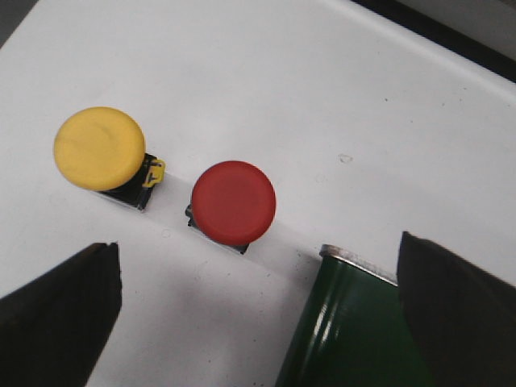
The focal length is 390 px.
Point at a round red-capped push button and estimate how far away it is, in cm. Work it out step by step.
Pixel: (234, 197)
Opposite edges: (233, 160), (233, 245)
Span in the image = 245 - 160 = 85 px
Actual span ≈ 3.8 cm
Depth = focal length · actual span / span in the image = 390 · 3.8 / 85 = 17.4 cm
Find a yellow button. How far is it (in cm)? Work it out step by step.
Pixel: (99, 145)
Opposite edges: (99, 107), (99, 190)
Span in the image = 190 - 107 = 83 px
Actual span ≈ 3.8 cm
Depth = focal length · actual span / span in the image = 390 · 3.8 / 83 = 17.9 cm
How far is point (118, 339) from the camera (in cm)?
22.3
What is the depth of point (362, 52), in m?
0.293
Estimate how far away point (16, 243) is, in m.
0.227
